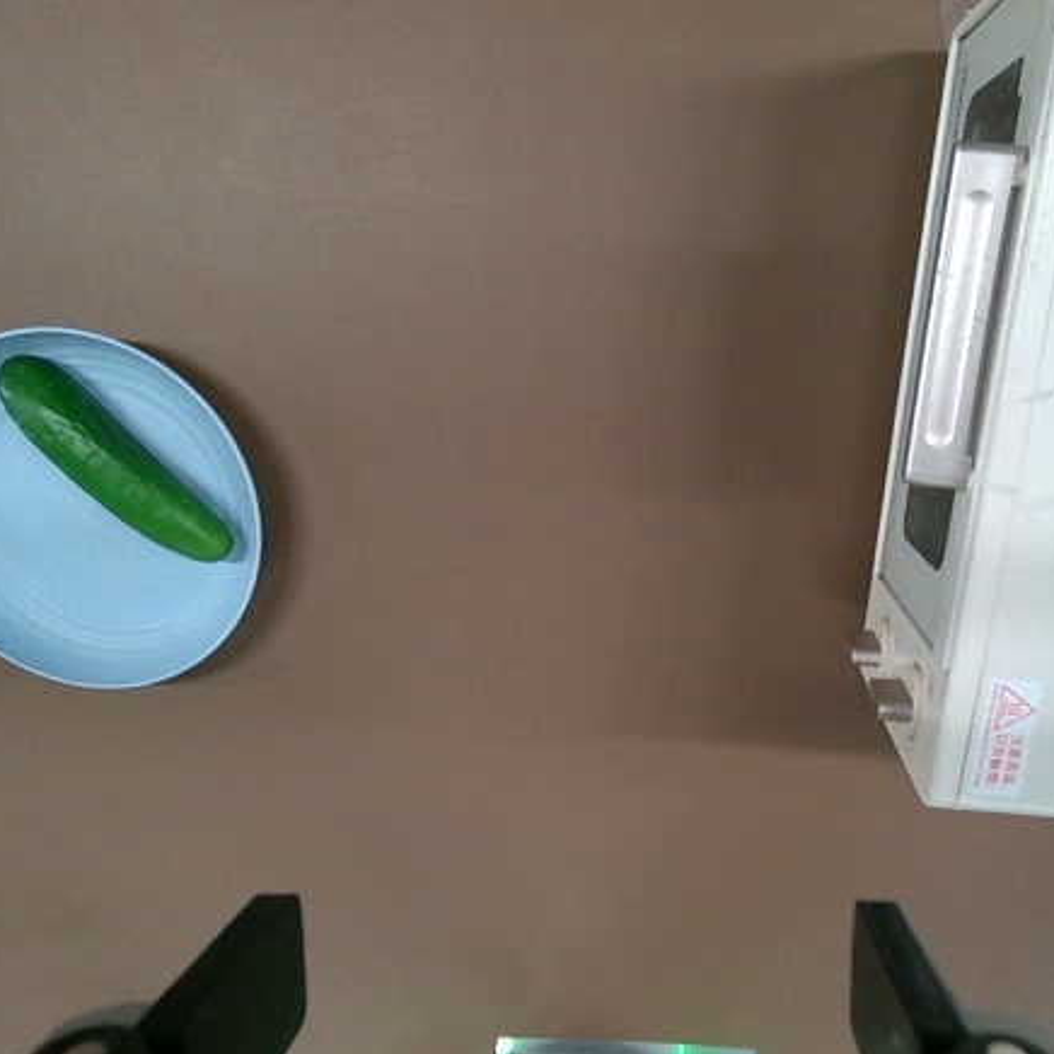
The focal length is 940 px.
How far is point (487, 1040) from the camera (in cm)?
70.7
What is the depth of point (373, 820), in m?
0.652
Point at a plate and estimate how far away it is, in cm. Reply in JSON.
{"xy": [76, 598], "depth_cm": 60.3}
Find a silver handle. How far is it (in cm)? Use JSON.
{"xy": [985, 170], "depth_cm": 35.5}
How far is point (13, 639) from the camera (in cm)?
60.0
